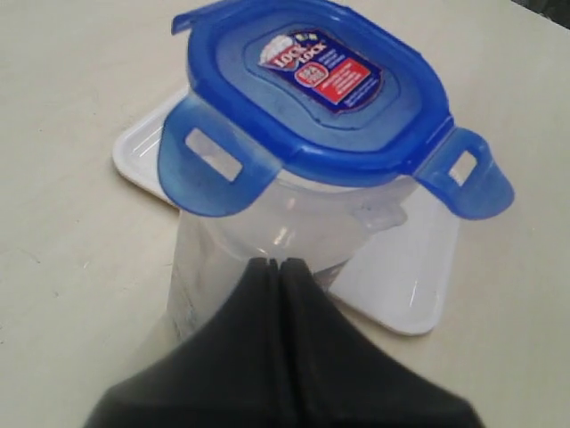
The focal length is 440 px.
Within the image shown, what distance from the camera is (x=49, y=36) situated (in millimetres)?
406

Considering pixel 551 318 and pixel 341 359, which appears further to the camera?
pixel 551 318

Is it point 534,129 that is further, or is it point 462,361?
point 534,129

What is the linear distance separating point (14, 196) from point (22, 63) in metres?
0.149

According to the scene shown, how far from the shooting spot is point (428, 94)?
149mm

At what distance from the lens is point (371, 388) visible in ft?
0.193

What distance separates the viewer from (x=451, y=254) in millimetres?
340

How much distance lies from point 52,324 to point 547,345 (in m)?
0.320

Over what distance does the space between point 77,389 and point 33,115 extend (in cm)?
21.3

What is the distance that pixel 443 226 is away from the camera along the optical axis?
361 millimetres

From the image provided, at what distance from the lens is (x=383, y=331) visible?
28.6 cm

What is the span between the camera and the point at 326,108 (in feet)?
0.428

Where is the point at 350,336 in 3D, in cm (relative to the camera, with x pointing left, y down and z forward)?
(-1.2, 2.5, 7.7)

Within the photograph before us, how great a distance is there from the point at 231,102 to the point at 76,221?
20.5cm

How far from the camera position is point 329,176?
11.7 centimetres

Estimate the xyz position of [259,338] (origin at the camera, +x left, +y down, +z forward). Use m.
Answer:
(0.004, 0.025, 0.076)

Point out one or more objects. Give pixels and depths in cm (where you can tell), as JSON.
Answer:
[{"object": "clear container", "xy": [303, 227]}, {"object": "tray", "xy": [147, 156], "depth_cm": 33.0}]
